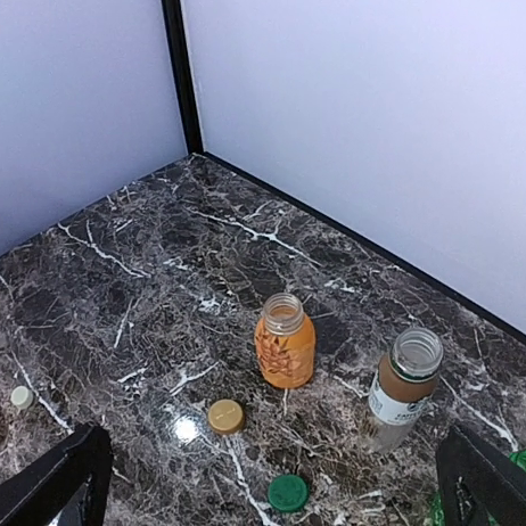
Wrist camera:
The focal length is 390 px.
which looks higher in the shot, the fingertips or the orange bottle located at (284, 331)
the orange bottle located at (284, 331)
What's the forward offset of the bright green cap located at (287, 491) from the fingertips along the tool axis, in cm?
13.8 cm
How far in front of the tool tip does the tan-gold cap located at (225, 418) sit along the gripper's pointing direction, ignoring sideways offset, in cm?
21.7 cm
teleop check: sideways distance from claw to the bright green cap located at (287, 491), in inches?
0.4 in to the right
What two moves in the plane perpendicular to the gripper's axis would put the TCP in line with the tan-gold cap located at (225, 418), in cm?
5.4 cm to the left, then 24.3 cm down
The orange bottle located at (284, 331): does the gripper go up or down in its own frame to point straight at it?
down
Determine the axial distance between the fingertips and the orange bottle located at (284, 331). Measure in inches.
9.4 in
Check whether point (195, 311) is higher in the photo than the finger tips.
yes
